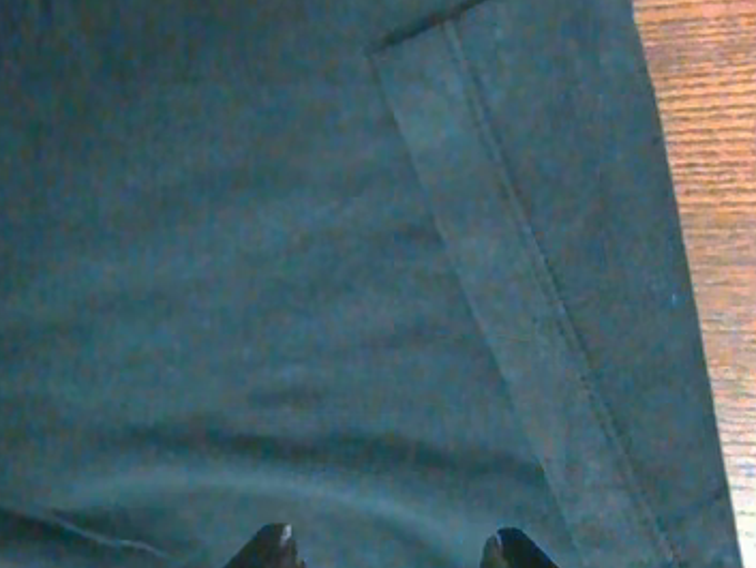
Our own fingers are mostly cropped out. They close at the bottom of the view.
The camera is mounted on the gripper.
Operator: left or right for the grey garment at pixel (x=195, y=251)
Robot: Left
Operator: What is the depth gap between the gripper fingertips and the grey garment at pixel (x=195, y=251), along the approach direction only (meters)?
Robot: 0.129 meters
